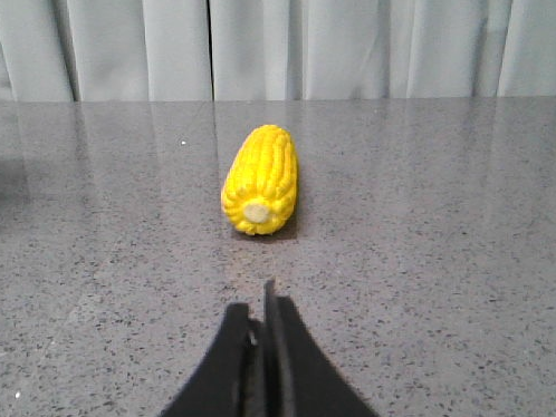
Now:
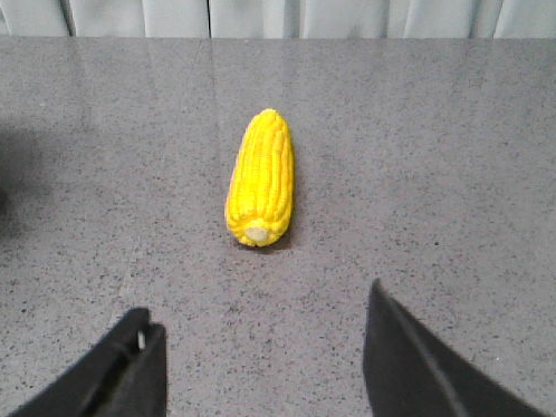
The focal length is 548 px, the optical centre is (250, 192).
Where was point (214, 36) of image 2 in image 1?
[217, 99]
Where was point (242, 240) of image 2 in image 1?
[241, 226]
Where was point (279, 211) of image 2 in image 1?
[282, 187]
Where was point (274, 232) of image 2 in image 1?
[276, 213]
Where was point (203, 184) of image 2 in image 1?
[199, 193]
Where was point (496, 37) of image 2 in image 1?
[499, 95]
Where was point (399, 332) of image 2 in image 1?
on the gripper
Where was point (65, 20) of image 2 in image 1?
[71, 88]
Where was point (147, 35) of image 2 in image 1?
[151, 99]
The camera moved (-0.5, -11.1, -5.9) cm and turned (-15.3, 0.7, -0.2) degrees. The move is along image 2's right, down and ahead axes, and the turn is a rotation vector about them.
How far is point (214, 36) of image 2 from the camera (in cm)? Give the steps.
In image 1: (217, 99)
Lens distortion: small
Corrected for the turn = (217, 99) rotated by (15.3, -0.7, 0.2) degrees = (208, -63)
Disparity in y = -63 - 36 = -99 px
Pixels from centre = -63 - 192 = -255 px
Depth = (focal length * move down - pixels from centre * move ahead) / disparity = (548 * (-11.1) - (-255) * (-5.9)) / (-99) = (-6082.8 - 1504.5) / (-99) = -7587.3 / (-99) = 76.6 cm
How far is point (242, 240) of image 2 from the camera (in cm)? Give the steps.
In image 1: (241, 226)
Lens distortion: small
Corrected for the turn = (241, 226) rotated by (15.3, -0.7, 0.2) degrees = (234, 78)
Disparity in y = 78 - 240 = -162 px
Pixels from centre = 78 - 192 = -114 px
Depth = (focal length * move down - pixels from centre * move ahead) / disparity = (548 * (-11.1) - (-114) * (-5.9)) / (-162) = (-6082.8 - 672.6) / (-162) = -6755.4 / (-162) = 41.7 cm
